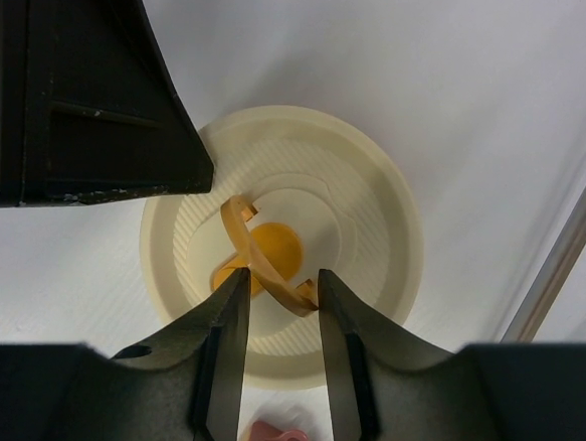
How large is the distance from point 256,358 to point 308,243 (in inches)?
1.95

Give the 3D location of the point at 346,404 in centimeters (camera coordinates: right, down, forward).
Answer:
(1.0, 3.5, 7.6)

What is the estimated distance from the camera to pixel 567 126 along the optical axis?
0.210 meters

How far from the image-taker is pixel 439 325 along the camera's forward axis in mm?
231

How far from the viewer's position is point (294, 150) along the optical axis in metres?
0.156

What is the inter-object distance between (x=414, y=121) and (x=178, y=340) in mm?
177

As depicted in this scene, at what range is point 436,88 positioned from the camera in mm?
209

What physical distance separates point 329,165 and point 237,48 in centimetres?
9.9

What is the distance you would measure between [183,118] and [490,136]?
0.534 ft

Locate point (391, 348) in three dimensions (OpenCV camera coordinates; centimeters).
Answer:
(1.9, 2.4, 7.4)

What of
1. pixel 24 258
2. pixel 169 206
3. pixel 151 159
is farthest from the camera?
pixel 24 258

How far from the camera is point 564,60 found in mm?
205

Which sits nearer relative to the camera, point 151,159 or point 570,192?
point 151,159

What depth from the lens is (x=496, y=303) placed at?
0.227 metres

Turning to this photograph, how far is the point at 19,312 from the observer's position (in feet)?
0.779

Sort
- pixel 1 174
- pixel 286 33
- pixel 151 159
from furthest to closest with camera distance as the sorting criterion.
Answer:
pixel 286 33, pixel 151 159, pixel 1 174

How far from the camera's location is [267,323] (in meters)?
0.152

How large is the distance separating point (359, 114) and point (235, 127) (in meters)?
0.088

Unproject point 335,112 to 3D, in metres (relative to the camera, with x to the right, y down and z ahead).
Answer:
(0.023, -0.058, 0.213)

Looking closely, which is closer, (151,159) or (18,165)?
(18,165)

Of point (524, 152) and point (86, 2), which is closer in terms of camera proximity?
point (86, 2)

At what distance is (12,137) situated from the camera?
8.3 cm

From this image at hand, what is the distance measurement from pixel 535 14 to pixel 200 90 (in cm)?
17.8
